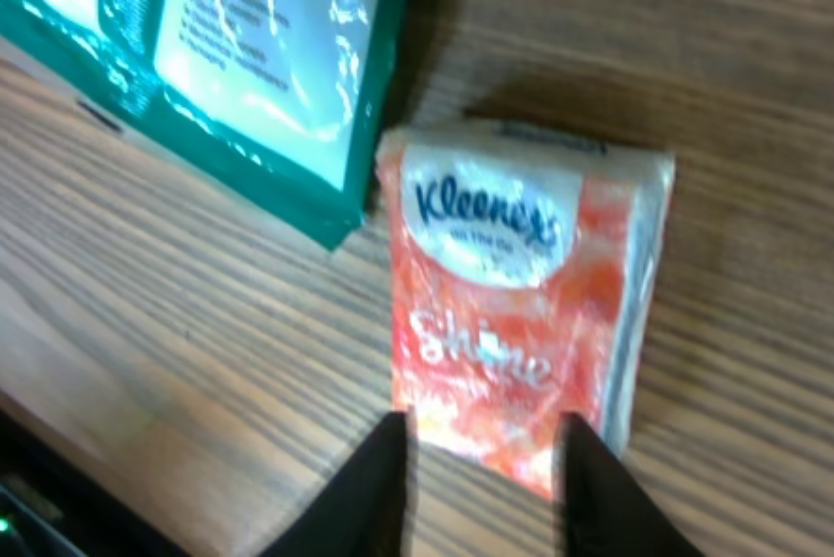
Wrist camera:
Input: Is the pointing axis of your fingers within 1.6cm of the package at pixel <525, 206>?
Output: no
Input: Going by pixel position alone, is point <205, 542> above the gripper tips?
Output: no
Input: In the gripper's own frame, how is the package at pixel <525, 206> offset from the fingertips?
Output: 0.7cm right / 2.8cm up / 2.8cm forward
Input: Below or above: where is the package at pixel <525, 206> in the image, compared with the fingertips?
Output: above
